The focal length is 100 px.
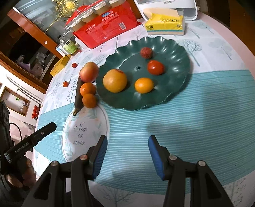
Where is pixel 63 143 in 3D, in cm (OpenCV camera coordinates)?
(-20.9, 12.6, 27.1)

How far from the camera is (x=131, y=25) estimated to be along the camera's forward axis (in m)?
0.39

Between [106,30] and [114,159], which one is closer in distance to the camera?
[114,159]

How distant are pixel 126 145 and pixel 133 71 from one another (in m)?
0.17

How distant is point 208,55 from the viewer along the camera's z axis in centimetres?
18.4

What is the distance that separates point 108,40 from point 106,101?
1.273 feet

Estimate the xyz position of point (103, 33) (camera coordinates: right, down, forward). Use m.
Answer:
(-0.116, -0.336, 0.403)

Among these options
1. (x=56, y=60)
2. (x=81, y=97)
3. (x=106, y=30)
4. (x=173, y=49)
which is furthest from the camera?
(x=56, y=60)

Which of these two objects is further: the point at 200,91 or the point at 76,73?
the point at 76,73

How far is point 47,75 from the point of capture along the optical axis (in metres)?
1.20

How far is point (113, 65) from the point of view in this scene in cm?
29.7

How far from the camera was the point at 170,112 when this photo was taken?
177 mm

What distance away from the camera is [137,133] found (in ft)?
0.61

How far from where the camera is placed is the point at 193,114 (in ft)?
0.51

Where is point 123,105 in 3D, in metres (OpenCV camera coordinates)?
(-0.009, 0.003, 0.205)

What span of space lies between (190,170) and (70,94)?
423 millimetres

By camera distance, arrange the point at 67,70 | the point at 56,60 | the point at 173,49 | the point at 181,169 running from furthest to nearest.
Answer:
the point at 56,60, the point at 67,70, the point at 173,49, the point at 181,169

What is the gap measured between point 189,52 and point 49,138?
58.7 cm

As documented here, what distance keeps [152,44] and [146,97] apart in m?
0.18

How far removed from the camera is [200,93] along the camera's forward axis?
16.2 cm

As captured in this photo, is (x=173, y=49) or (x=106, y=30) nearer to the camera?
(x=173, y=49)

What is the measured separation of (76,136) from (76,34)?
18.22 inches

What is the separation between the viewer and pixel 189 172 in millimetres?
58
